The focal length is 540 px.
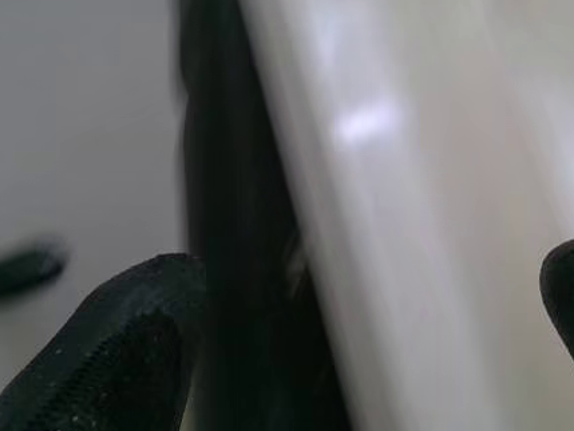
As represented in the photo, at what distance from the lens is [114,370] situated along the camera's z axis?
0.067m

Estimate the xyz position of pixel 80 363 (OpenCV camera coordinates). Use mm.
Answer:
(-23, 17, 64)

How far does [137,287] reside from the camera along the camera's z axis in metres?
0.083

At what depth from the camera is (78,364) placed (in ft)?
0.211

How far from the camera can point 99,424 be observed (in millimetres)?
65

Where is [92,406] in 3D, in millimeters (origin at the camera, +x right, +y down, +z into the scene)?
(-21, 21, 63)

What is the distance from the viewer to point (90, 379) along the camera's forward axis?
6.4 centimetres

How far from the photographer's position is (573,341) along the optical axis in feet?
0.277

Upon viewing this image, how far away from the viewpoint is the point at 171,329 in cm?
8.3

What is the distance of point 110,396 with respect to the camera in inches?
2.60

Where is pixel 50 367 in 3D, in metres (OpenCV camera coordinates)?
(-0.027, 0.017, 0.065)

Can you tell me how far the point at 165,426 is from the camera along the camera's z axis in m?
0.084
